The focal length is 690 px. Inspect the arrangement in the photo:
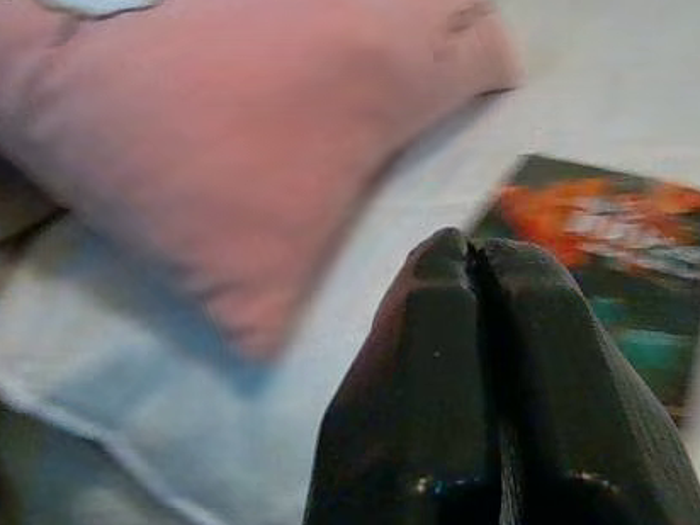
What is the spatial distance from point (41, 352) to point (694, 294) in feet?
1.102

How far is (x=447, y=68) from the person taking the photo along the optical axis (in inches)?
17.93

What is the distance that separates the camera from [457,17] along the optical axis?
18.49 inches

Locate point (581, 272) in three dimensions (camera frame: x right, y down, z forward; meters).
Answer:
(0.122, 0.006, 0.353)

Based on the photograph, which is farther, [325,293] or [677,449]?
[325,293]

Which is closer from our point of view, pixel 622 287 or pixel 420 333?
pixel 420 333

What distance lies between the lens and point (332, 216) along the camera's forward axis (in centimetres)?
36.5

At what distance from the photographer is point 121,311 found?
1.244 feet

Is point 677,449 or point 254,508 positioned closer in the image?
point 677,449

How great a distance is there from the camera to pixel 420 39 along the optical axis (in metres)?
0.427

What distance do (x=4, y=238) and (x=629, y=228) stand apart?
35.4 centimetres

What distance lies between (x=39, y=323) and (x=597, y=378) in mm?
368

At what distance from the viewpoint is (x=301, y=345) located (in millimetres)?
349

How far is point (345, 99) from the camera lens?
36.8 cm

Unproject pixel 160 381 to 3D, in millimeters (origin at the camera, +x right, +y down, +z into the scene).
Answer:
(-93, 58, 358)

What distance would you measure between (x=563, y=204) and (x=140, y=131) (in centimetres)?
24.1

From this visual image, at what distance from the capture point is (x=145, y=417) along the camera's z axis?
0.356 m
